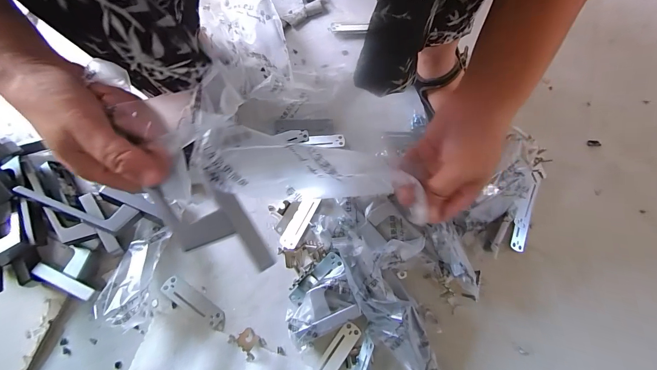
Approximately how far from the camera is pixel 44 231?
0.423 m

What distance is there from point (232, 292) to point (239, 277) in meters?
0.022

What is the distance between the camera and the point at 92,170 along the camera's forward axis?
8.78 inches

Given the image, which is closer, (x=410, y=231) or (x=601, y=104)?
(x=410, y=231)

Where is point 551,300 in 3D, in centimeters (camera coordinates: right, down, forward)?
(32.6, 16.8, 41.9)

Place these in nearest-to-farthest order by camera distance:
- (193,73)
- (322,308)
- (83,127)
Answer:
(83,127)
(193,73)
(322,308)

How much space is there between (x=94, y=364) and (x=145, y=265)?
0.169 m

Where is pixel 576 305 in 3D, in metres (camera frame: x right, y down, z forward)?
(0.356, 0.172, 0.411)

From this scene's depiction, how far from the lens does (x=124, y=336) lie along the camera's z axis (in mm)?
413

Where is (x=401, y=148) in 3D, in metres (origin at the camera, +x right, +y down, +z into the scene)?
(0.120, -0.060, 0.475)

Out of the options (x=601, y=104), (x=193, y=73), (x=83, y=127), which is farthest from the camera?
(x=601, y=104)

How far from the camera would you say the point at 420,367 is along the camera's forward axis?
14.35 inches

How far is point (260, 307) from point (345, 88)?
1.216 feet

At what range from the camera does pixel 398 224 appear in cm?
40.5

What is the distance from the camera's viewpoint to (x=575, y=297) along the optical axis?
413 mm

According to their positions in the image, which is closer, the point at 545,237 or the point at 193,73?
the point at 193,73

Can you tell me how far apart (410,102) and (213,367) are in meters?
0.491

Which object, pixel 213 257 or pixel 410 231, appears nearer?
pixel 410 231

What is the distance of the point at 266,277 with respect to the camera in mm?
431

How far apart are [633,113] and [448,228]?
41.7 cm

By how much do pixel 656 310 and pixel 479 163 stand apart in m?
0.435

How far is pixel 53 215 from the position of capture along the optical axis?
407mm

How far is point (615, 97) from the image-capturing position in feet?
1.615
